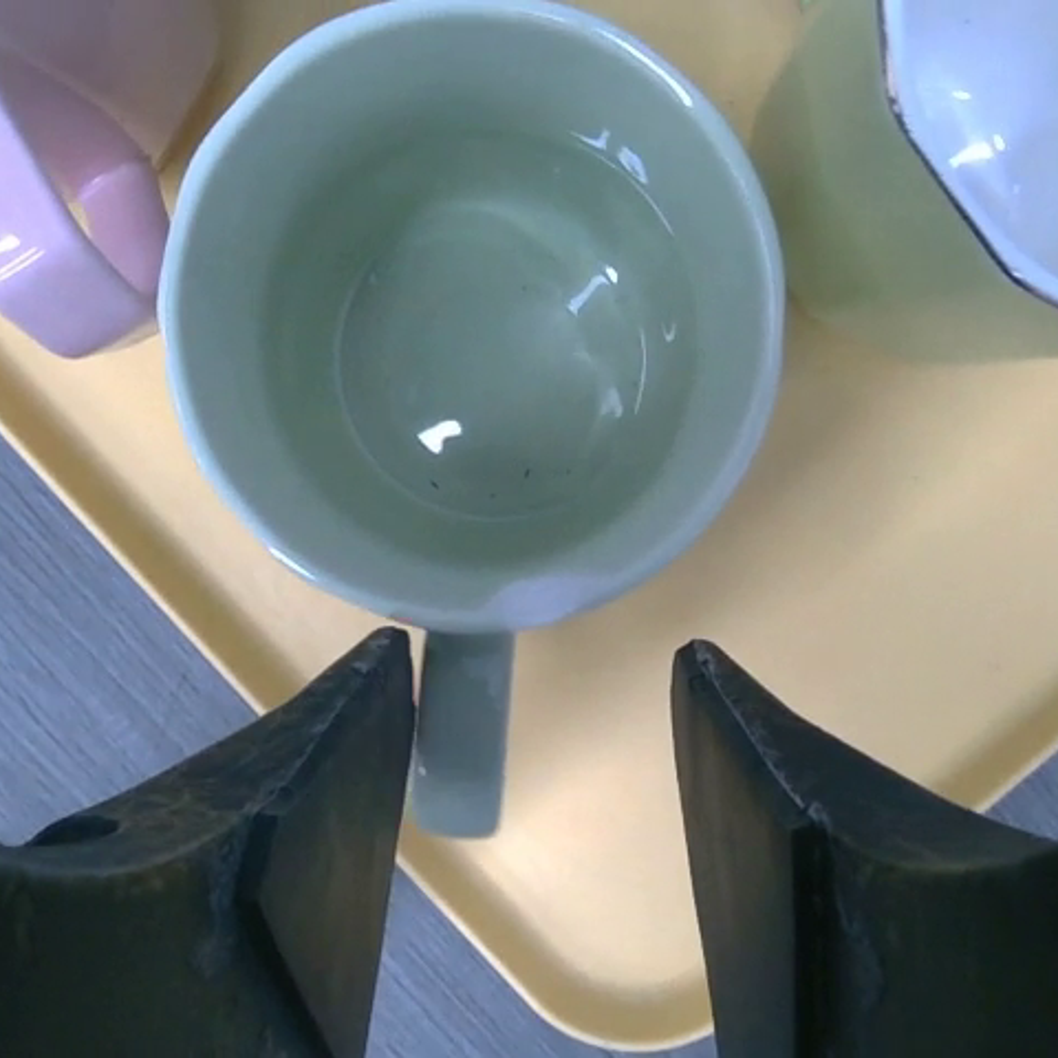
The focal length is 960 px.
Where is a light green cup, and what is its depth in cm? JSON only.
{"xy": [477, 274], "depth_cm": 16.8}
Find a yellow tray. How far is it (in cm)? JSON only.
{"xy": [1001, 523], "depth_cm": 22.7}
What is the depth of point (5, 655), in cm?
22.3
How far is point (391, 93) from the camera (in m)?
0.134
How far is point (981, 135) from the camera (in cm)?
11.2
